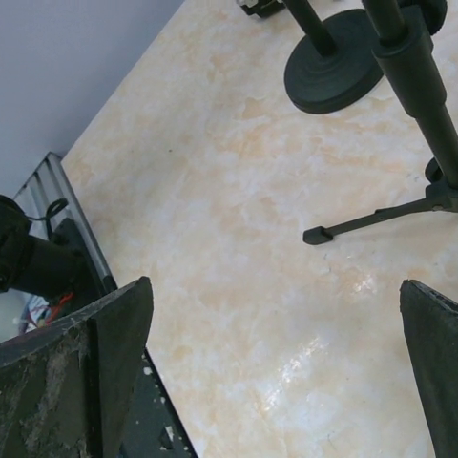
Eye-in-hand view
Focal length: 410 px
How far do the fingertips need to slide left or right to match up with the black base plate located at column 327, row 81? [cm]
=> 4.0 to the right
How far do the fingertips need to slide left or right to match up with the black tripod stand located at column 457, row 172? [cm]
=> 9.4 to the right
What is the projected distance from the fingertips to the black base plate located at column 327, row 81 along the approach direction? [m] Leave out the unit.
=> 0.259
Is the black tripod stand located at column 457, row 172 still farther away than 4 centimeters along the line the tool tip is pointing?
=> Yep.
